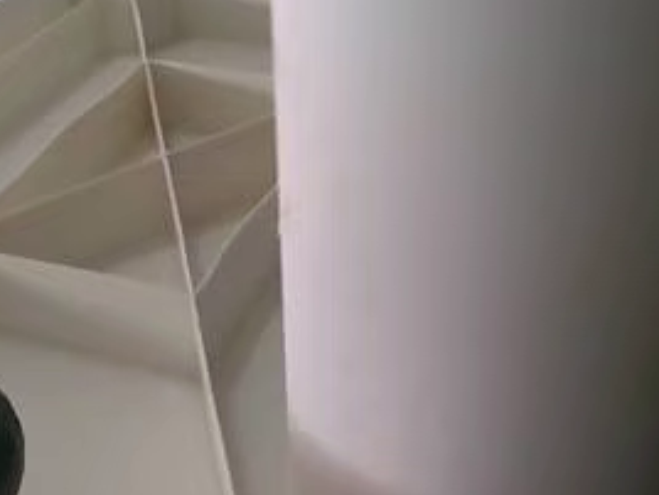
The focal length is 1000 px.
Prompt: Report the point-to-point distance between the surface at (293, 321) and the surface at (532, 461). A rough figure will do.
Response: 2 cm

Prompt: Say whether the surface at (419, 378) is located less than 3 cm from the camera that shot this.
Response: no

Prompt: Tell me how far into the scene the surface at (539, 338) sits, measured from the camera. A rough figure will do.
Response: 6 cm

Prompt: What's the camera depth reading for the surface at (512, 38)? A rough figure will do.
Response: 6 cm

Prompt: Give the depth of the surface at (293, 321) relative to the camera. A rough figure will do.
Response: 7 cm

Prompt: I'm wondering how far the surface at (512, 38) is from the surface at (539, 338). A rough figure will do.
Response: 2 cm

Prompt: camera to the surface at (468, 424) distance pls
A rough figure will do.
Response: 7 cm

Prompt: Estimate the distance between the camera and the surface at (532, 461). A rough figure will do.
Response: 7 cm

